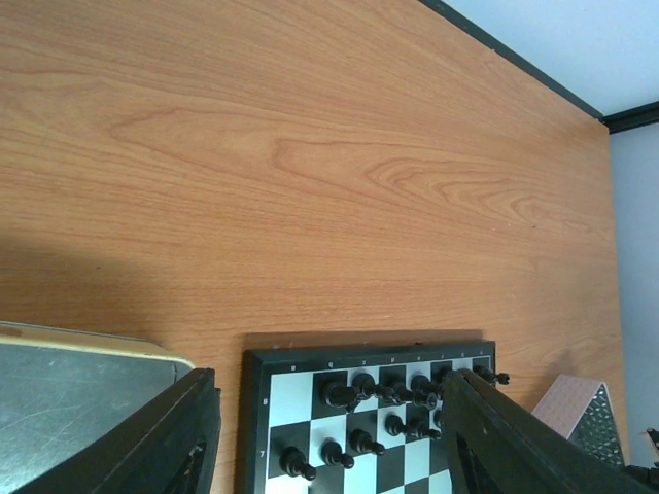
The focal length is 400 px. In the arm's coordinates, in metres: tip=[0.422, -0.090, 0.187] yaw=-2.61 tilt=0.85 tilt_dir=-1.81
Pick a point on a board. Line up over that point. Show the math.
Board: pixel (284, 411)
Where the gripper would land: (173, 351)
Gap right in the image ≈ 0.085 m
Gap up in the image ≈ -0.047 m
Image right, in the arm's axes = (cos(yaw), sin(yaw)) = (cos(-2.61), sin(-2.61)) = (-0.862, -0.507)
Image up, in the arm's axes = (-sin(yaw), cos(yaw)) = (0.507, -0.862)
Move = gap right * image right + gap up * image up = 0.085 * (-0.862, -0.507) + (-0.047) * (0.507, -0.862) = (-0.097, -0.003) m
Target = tip + move = (0.422, -0.090) + (-0.097, -0.003) = (0.325, -0.093) m
Length of the move = sqrt((-0.097)^2 + (-0.003)^2) = 0.097 m
Lined up to begin with (within 0.02 m)? 0.097 >= 0.02, so no
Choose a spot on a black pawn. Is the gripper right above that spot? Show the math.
Black pawn: pixel (333, 455)
Where the gripper would land: (173, 351)
Gap right in the image ≈ 0.120 m
Gap up in the image ≈ -0.081 m
Image right, in the arm's axes = (cos(yaw), sin(yaw)) = (cos(-2.61), sin(-2.61)) = (-0.862, -0.507)
Image up, in the arm's axes = (-sin(yaw), cos(yaw)) = (0.507, -0.862)
Move = gap right * image right + gap up * image up = 0.120 * (-0.862, -0.507) + (-0.081) * (0.507, -0.862) = (-0.145, 0.009) m
Target = tip + move = (0.422, -0.090) + (-0.145, 0.009) = (0.277, -0.081) m
Length of the move = sqrt((-0.145)^2 + 0.009^2) = 0.145 m
Lined up (within 0.02 m)? 0.145 >= 0.02, so no
